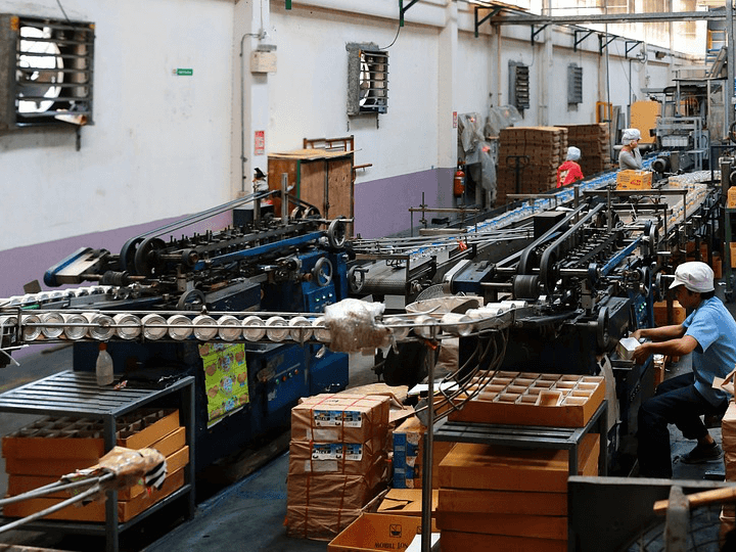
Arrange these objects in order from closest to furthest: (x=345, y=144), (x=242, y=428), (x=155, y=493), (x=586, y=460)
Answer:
(x=586, y=460) → (x=155, y=493) → (x=242, y=428) → (x=345, y=144)

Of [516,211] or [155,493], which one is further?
[516,211]

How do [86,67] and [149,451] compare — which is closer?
[149,451]

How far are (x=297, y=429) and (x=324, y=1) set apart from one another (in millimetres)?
9127

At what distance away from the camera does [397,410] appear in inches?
243

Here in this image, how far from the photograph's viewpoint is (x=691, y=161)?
57.6 feet

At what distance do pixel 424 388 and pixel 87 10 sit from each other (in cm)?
613

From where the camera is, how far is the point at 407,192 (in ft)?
55.1

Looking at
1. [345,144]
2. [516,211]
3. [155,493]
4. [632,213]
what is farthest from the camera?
[345,144]

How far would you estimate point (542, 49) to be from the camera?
841 inches

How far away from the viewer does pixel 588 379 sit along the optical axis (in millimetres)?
5041

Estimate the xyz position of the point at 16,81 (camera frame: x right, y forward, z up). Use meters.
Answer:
(-2.82, 9.28, 1.58)

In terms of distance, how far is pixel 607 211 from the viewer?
706 cm

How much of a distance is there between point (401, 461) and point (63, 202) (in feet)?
17.9

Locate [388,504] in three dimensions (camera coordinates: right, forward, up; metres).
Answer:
(0.10, 5.29, -1.10)

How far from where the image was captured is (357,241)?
8611 millimetres

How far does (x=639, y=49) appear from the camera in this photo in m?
28.4

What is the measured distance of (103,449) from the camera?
17.8 ft

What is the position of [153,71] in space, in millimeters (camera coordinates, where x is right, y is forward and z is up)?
(-2081, 11082, 2012)

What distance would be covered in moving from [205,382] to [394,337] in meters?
2.31

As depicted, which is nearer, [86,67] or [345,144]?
[86,67]

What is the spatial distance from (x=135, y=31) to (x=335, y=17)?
14.3ft

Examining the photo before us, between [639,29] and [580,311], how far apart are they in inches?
1010
